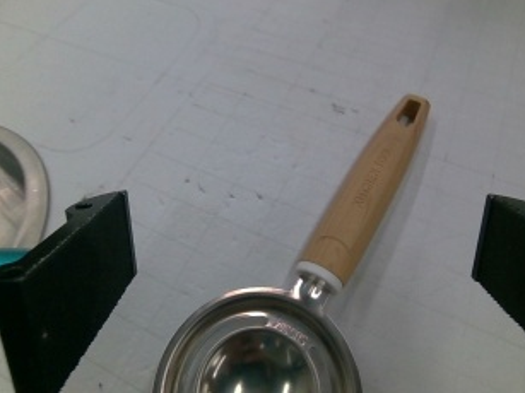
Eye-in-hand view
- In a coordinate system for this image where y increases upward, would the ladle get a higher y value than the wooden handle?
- no
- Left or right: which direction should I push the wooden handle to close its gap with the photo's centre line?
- left
